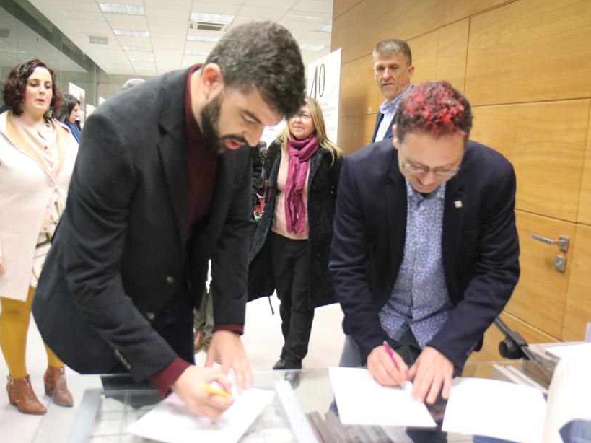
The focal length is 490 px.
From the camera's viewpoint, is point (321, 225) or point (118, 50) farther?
point (118, 50)

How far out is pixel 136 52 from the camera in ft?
40.3

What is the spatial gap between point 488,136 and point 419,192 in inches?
72.6

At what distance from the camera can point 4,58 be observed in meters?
6.88

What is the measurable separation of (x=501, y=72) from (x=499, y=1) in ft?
1.36

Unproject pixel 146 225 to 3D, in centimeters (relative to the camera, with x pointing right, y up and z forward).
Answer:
(-29, -1, 96)

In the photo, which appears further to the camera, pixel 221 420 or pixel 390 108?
pixel 390 108

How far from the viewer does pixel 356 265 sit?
1.30 meters

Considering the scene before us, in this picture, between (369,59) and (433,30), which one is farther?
(369,59)

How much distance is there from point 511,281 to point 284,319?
198 cm

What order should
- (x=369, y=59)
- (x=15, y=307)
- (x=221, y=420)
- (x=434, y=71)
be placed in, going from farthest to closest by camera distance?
1. (x=369, y=59)
2. (x=434, y=71)
3. (x=15, y=307)
4. (x=221, y=420)

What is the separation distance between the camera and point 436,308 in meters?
1.30

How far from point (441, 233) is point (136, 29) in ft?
31.7

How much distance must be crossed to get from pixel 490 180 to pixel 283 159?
181 centimetres

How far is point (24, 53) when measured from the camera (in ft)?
26.6

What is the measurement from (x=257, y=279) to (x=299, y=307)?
30 cm

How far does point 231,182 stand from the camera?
1081 millimetres

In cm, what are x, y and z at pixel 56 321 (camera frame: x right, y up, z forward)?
(-52, -22, 108)

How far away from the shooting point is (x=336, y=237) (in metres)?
1.34

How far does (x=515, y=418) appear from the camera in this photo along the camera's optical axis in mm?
974

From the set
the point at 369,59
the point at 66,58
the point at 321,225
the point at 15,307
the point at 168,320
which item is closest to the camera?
the point at 168,320

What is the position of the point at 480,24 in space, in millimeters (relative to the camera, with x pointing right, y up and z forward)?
(1112, 1184, 2970)

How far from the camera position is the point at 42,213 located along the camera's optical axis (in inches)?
90.5
